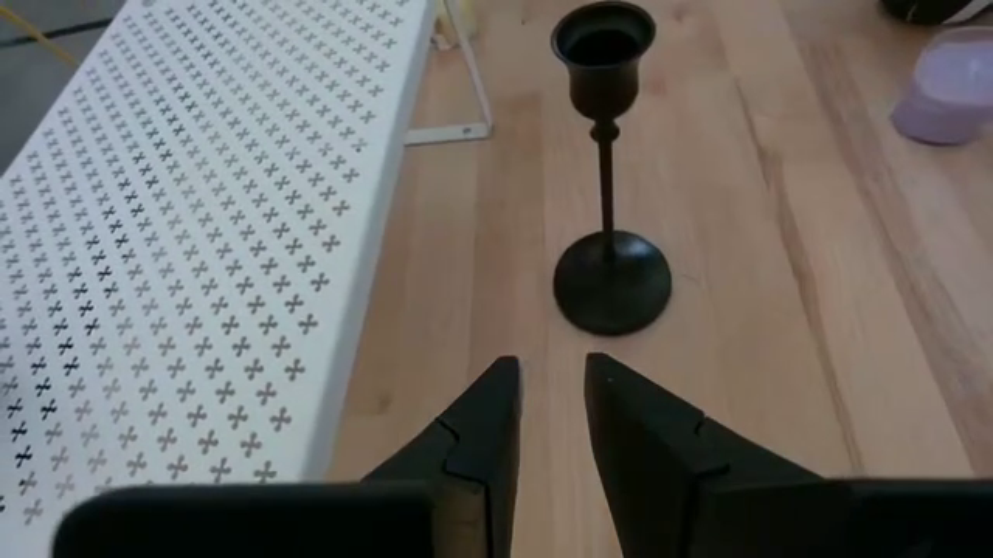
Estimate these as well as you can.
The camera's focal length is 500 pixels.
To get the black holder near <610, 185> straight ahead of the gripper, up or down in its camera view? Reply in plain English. Head up to aim at the black holder near <610, 185>.
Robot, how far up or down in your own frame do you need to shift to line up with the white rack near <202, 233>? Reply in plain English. You need 0.5 centimetres up.
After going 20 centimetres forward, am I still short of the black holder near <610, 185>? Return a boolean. false
